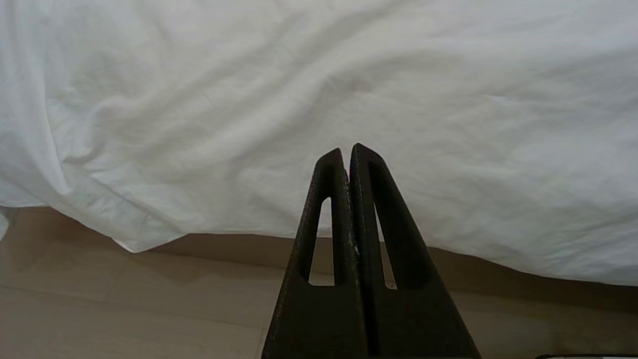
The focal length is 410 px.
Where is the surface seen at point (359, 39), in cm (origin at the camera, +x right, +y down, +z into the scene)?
(3.6, -12.5, 37.1)

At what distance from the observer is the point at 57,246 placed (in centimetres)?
91.3

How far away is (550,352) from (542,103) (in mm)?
549

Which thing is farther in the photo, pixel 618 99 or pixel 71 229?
pixel 71 229

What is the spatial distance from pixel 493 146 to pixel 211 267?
0.648 meters

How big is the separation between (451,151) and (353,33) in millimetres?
137

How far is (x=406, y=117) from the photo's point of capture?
37.7 centimetres

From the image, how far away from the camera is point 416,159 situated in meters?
0.385

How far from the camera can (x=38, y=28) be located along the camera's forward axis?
1.431 ft

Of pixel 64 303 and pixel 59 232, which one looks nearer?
pixel 64 303

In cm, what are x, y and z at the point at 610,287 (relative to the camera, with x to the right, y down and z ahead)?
(54.6, 20.3, 78.3)

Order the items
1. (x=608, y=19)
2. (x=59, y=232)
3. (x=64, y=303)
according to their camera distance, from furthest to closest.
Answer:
(x=59, y=232), (x=64, y=303), (x=608, y=19)

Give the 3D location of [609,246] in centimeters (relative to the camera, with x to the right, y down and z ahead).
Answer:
(27.8, 6.4, 40.1)

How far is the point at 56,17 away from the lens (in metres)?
0.431

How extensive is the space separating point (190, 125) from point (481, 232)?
1.010 feet

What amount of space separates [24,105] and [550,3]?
525mm

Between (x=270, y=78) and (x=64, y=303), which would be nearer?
(x=270, y=78)

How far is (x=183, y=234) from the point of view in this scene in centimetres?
49.3

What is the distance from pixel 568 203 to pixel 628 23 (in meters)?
0.154

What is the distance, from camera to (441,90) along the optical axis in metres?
0.363

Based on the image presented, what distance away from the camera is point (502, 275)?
81.2 centimetres

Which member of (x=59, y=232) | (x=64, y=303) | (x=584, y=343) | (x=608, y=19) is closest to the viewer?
(x=608, y=19)

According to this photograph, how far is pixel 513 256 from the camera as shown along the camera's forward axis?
1.385ft
